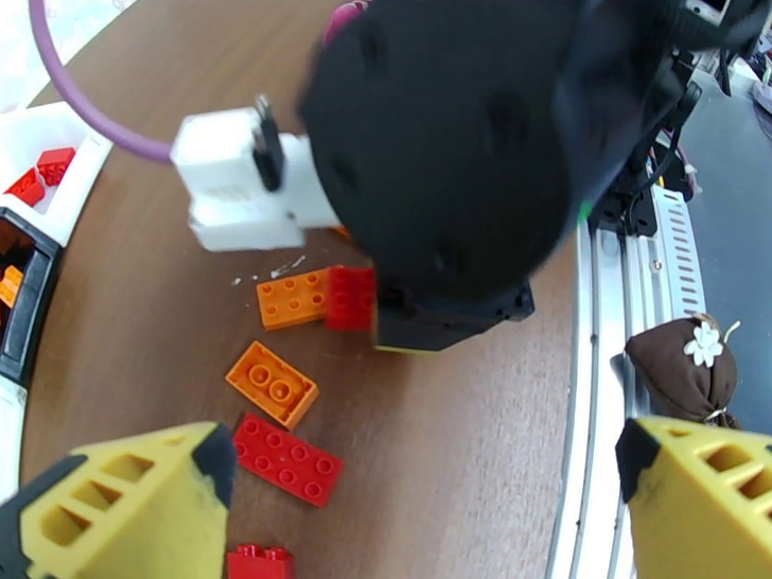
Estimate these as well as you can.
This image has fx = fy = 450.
Prompt: Splitting the photo down the middle, which half would be safe to throw away if the orange lego at (262,375) is needed, left or right?
Response: right

Prompt: If a crop box centered on the orange lego at (262,375) were slid until it was centered on the small red lego at (53,163), would it slide right or left?
Response: left

Prompt: Sweeping right in the camera image, does the gripper travel toward or away from the long red lego at (274,454)?
Response: away from

Prompt: To place a caption next to the long red lego at (274,454) inside the gap between the long red lego at (274,454) and the gripper, should it sit to the left or right of the long red lego at (274,454)?
Response: right

Prompt: If someone wants to set a spoon beside the small red lego at (53,163) on the same side as the gripper, which side, right or left, in the camera's view should they use?
Response: right

